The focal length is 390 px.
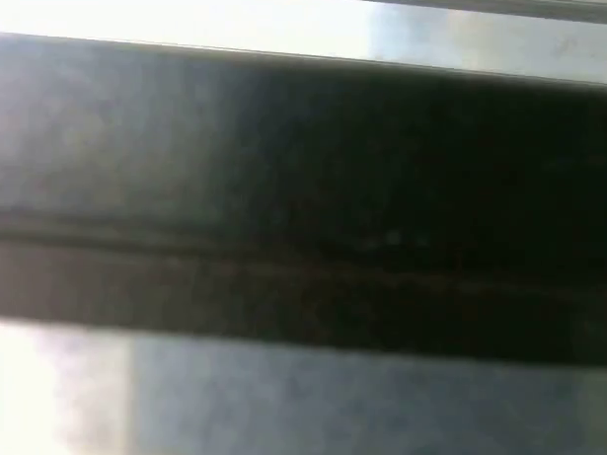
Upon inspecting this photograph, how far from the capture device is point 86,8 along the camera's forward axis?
0.629 feet

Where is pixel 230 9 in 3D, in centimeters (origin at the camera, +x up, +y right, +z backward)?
(10.8, -3.6, -19.3)

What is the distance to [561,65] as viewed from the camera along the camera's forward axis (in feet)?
0.64

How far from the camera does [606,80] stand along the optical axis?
0.19 m

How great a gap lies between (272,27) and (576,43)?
152mm

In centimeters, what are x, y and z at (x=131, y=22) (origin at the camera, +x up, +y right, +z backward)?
(10.1, -8.5, -19.2)

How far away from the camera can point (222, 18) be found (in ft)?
0.63

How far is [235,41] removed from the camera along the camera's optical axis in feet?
0.63

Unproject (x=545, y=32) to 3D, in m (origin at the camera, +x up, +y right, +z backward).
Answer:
(0.098, 0.121, -0.195)

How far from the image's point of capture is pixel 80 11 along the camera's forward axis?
0.19 m

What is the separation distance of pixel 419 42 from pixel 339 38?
40mm

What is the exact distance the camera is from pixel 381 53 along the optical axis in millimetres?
195

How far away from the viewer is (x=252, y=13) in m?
0.19

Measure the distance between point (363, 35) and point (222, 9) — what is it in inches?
2.80

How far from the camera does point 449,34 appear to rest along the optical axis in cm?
19.5
